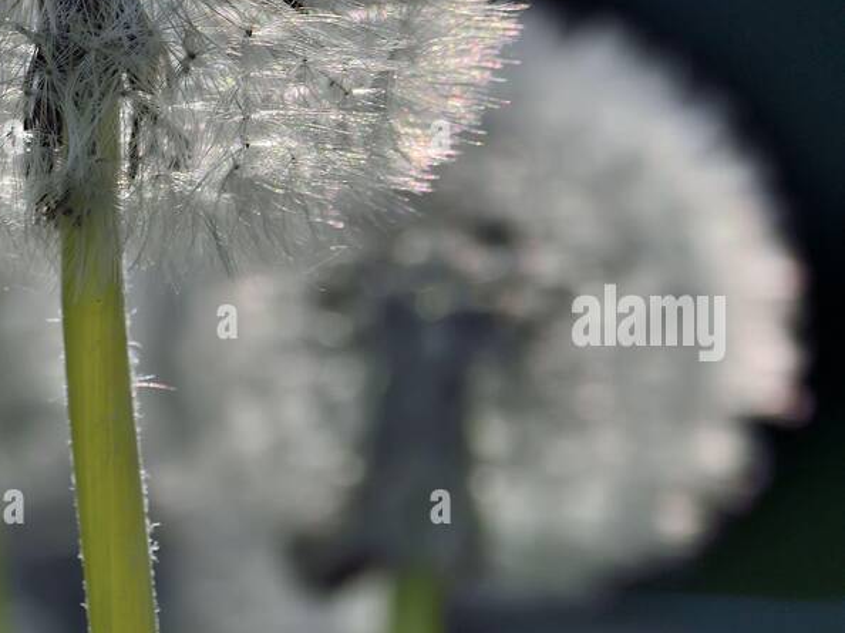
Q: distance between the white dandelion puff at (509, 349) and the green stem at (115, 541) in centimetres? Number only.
3.9
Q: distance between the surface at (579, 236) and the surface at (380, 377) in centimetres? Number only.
1.7
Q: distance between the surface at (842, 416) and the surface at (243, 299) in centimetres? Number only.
4.8
